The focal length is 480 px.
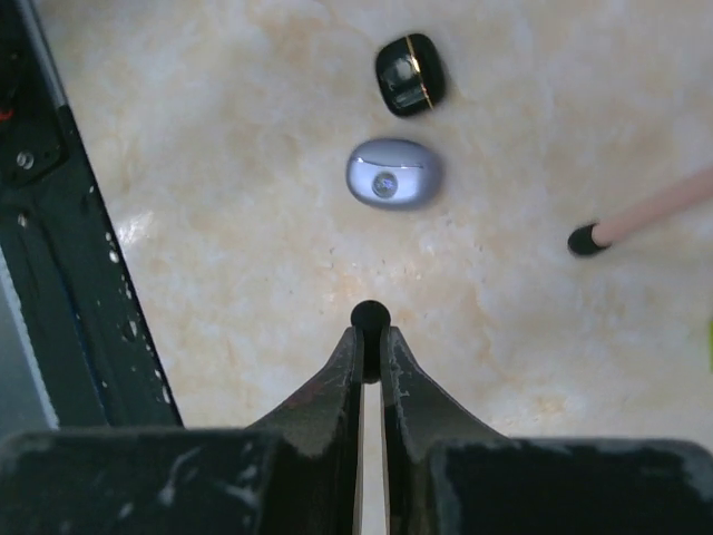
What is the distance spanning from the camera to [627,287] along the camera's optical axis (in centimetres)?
29.3

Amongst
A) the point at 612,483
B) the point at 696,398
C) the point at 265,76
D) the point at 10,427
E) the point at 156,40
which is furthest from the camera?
the point at 10,427

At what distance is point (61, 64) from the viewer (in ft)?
1.457

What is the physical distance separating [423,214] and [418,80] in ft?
0.290

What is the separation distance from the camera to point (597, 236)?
0.271 meters

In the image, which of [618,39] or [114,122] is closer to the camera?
[618,39]

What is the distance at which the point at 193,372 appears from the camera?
40.0 cm

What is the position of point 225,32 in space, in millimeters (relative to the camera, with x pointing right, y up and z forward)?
(-103, 186, 389)

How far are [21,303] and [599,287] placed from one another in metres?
0.483

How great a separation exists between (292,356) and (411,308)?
10.1cm

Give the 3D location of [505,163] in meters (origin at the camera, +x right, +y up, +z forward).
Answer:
(0.100, 0.070, 0.318)

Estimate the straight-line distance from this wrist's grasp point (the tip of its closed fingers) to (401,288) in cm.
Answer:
19.5

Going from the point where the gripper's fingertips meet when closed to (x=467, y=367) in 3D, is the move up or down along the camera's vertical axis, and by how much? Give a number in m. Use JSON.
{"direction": "down", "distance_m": 0.047}

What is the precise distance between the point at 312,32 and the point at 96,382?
13.42 inches

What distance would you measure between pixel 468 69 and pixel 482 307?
163 mm

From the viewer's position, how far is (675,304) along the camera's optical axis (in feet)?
0.933

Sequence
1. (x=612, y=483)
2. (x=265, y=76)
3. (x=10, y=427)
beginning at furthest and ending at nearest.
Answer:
(x=10, y=427) → (x=265, y=76) → (x=612, y=483)

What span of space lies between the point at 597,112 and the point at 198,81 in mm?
302

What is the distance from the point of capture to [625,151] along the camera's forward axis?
294mm

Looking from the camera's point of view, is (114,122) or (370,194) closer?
(370,194)

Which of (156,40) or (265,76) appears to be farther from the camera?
(156,40)

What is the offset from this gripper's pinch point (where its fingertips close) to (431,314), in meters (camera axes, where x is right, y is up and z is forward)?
(0.047, -0.012, 0.186)

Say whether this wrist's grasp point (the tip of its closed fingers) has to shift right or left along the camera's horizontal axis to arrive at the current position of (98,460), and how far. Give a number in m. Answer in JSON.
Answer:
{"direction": "left", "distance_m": 0.024}

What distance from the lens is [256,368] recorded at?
0.381 m

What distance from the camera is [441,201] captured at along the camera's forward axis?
0.332m

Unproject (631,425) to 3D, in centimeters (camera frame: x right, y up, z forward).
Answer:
(17.5, -10.0, 29.3)

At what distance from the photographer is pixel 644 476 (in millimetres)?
31
